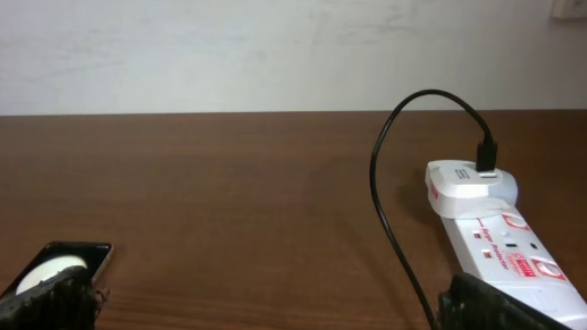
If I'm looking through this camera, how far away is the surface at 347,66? 59.3 cm
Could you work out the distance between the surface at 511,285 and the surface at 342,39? 41.7 cm
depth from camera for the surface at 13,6 56.4 cm
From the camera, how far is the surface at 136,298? 30.4 cm
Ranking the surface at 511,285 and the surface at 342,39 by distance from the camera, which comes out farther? the surface at 342,39
